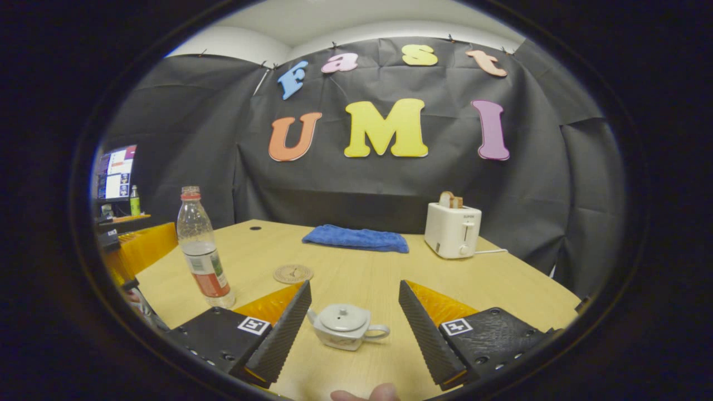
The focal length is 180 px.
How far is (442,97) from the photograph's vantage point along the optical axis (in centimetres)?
58.2

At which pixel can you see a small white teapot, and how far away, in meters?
[344, 327], 0.142 meters

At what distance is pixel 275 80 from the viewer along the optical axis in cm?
85.8

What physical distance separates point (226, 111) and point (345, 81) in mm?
755

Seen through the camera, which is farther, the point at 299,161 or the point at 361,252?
the point at 299,161

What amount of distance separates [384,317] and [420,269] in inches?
8.52

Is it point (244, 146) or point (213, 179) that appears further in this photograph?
point (244, 146)

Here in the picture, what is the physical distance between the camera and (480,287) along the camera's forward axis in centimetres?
28.4

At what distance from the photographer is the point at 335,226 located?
726 mm

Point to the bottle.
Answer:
(203, 256)

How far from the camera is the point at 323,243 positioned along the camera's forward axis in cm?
58.5

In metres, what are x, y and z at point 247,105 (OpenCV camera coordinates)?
(-0.750, -0.761, 0.842)

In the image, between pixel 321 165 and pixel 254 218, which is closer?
pixel 321 165

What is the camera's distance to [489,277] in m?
0.316

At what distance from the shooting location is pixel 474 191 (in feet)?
1.961

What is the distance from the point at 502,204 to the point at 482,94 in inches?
22.15

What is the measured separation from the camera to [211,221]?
0.757 m

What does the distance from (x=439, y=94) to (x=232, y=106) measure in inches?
46.77

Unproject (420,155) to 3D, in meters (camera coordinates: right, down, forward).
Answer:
(0.249, -0.223, 0.653)
